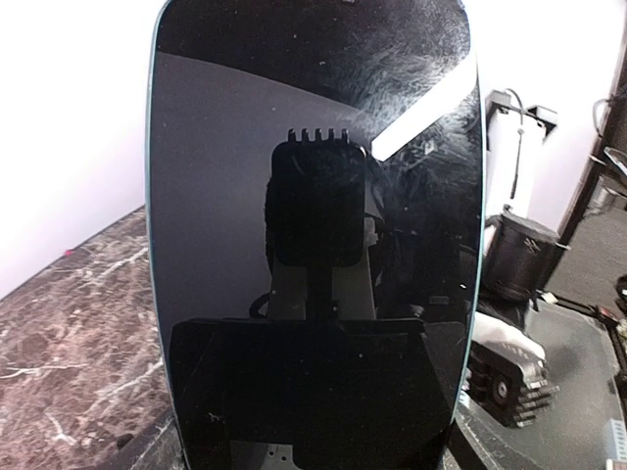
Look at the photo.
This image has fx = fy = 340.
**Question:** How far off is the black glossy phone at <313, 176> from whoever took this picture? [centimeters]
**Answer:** 6.1 cm.

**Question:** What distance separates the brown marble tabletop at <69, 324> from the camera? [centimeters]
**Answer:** 47.0 cm.

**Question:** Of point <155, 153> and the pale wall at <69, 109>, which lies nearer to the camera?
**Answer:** Point <155, 153>.

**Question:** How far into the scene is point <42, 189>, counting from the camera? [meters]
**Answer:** 0.546 m.

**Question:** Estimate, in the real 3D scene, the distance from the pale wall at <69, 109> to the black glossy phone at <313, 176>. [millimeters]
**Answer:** 739 mm.

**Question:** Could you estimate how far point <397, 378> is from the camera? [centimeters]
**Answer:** 6.6 cm.

